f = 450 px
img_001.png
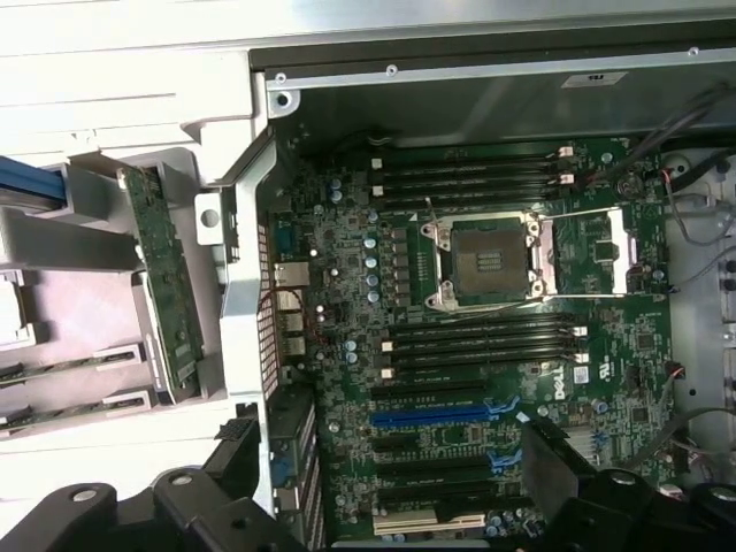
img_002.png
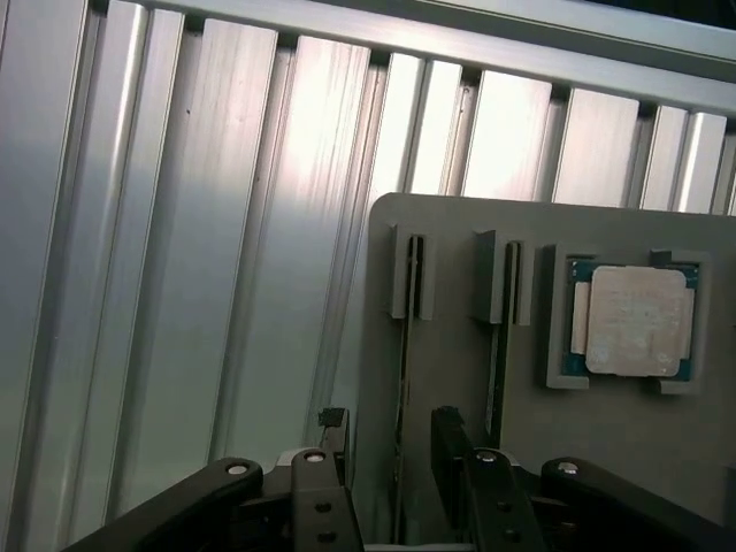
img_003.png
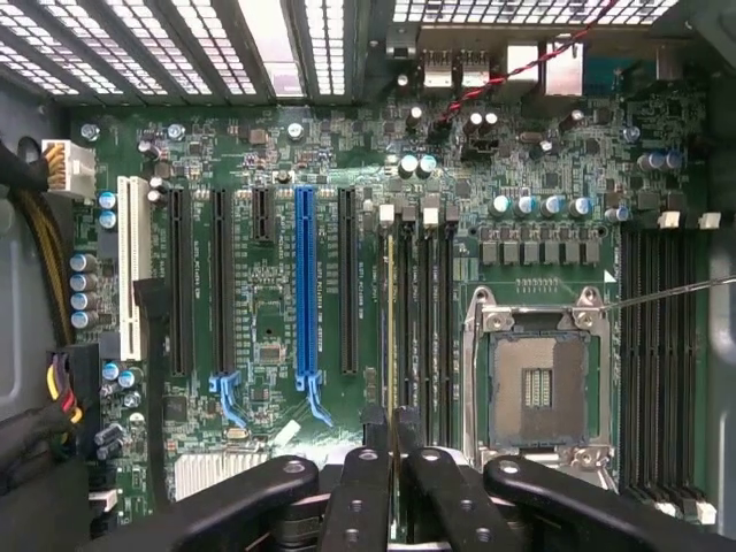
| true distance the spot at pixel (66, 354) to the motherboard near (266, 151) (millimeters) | 131 |
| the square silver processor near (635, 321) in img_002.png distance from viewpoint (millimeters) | 177 |
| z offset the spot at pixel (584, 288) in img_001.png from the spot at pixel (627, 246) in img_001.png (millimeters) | 58 |
